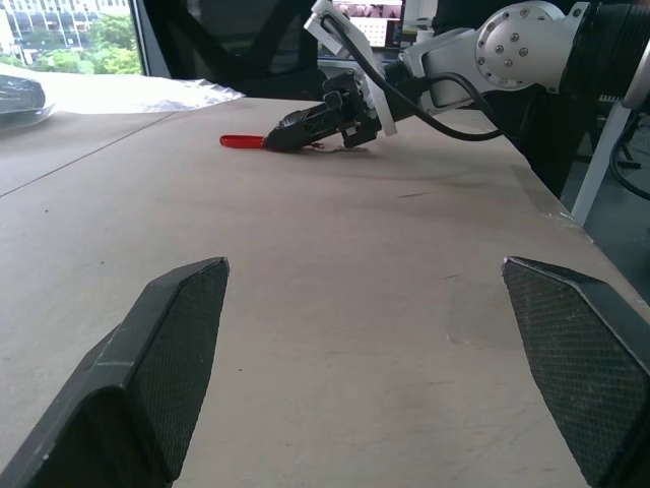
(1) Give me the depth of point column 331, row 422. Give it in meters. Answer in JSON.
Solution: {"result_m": 0.139}
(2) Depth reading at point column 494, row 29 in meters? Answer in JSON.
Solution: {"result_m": 0.297}
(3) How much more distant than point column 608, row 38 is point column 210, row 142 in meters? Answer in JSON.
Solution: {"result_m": 0.160}
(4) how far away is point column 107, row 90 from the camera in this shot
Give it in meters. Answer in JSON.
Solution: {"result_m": 0.550}
